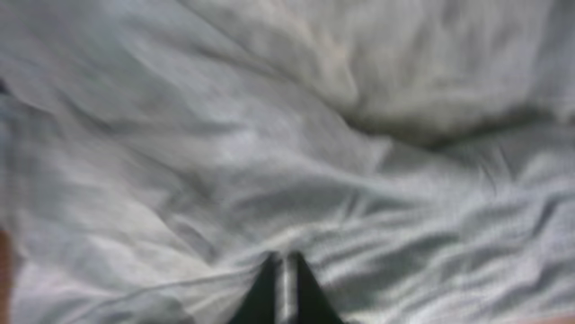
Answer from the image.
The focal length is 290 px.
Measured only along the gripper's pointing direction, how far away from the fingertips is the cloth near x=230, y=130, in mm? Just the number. 36
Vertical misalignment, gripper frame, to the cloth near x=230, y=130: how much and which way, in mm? up 34
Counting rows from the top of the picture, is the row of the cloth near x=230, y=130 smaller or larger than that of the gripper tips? smaller
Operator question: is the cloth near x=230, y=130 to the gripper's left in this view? yes
